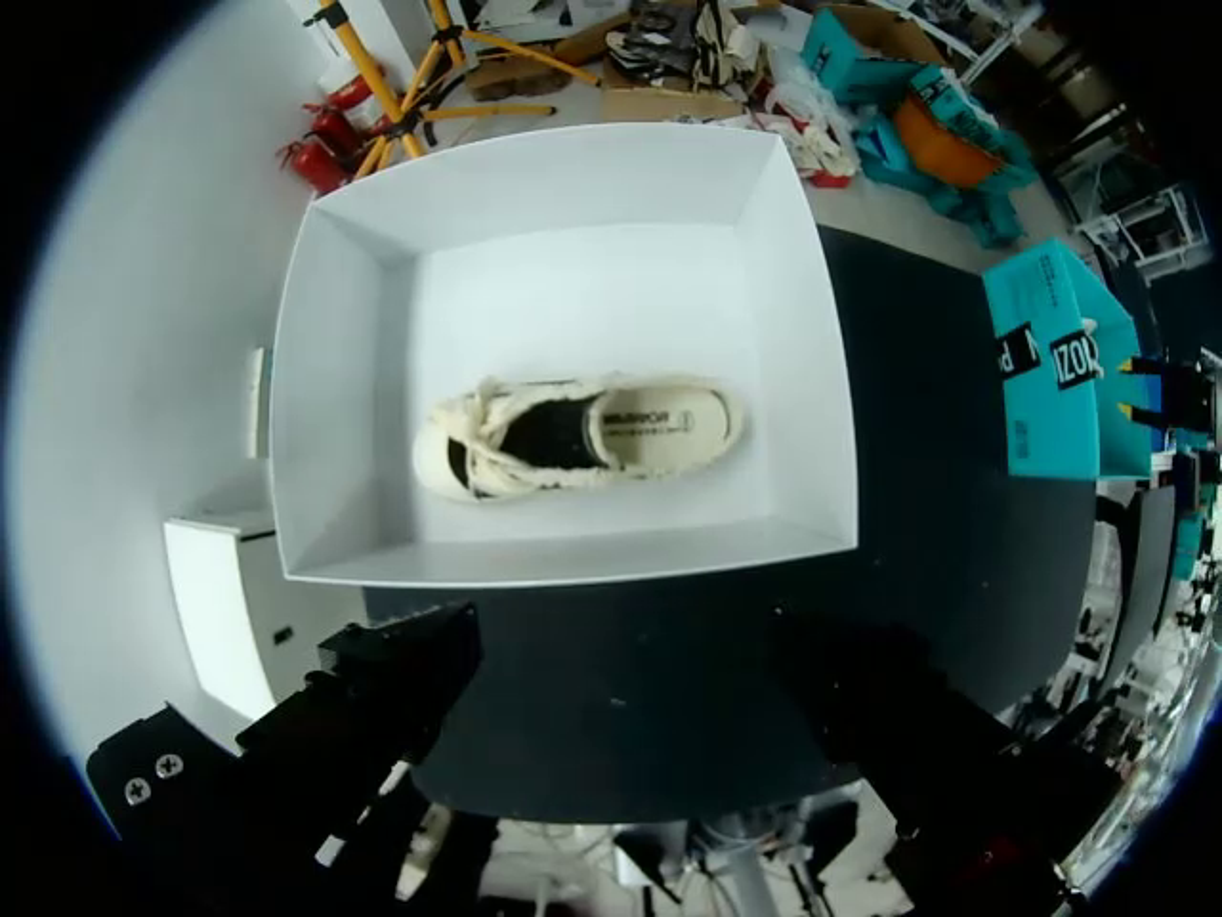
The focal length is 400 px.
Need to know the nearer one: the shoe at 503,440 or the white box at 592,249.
shoe
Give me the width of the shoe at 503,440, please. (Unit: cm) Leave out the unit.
6.9
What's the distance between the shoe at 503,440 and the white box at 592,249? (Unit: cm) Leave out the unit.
20.3
